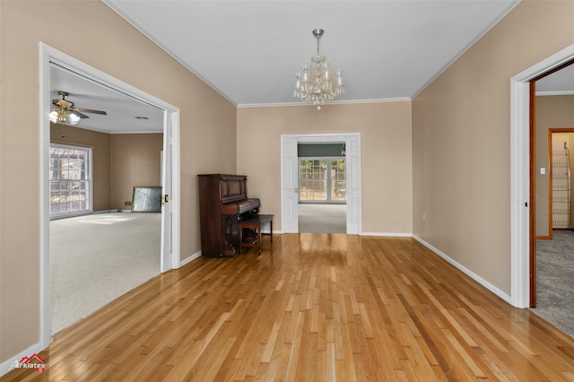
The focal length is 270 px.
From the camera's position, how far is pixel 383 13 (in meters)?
2.69

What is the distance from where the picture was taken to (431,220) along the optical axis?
14.8 ft

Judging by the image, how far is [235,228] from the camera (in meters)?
4.46

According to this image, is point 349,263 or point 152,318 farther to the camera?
point 349,263

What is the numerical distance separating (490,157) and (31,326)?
4254 mm

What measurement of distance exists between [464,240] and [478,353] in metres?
1.94

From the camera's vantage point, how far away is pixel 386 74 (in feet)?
14.0

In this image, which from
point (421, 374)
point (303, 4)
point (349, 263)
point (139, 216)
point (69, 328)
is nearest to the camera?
point (421, 374)

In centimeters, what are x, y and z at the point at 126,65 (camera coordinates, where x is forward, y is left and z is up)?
(276, 164, 129)

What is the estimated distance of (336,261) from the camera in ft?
13.0

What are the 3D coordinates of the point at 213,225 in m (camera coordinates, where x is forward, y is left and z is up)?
(4.15, 1.13, -0.53)

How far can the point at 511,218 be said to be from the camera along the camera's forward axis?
8.41ft

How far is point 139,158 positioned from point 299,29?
818cm

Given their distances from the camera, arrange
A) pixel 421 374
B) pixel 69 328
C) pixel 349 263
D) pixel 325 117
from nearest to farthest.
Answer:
pixel 421 374 → pixel 69 328 → pixel 349 263 → pixel 325 117

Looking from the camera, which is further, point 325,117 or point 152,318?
point 325,117

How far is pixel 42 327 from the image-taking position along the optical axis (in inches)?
74.5

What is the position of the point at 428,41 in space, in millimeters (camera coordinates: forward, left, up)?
(3244, -1704, 1801)

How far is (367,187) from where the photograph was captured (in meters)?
5.68

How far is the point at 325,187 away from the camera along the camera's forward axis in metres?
12.5

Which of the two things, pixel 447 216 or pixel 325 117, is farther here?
pixel 325 117

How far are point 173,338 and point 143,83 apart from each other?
2628 mm

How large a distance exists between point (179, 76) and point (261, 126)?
2413 millimetres

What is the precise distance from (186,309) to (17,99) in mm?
2016
